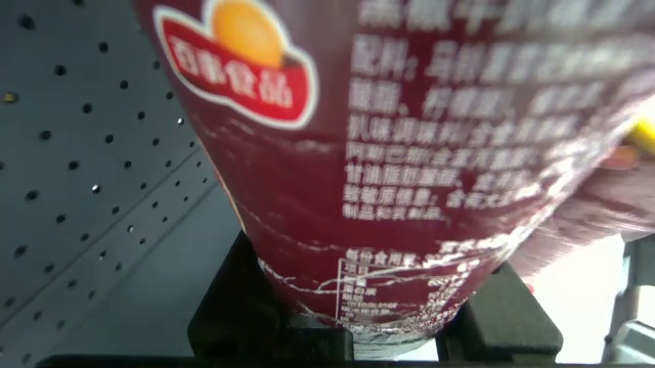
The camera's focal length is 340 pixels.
the spot at (62, 345) z distance from camera: 24.5 centimeters
Euclidean distance the spot at (62, 345) to the spot at (157, 255): 8.7 centimeters
estimated depth of the spot at (144, 302): 28.9 centimeters
distance from camera to the spot at (157, 255): 29.6 centimeters
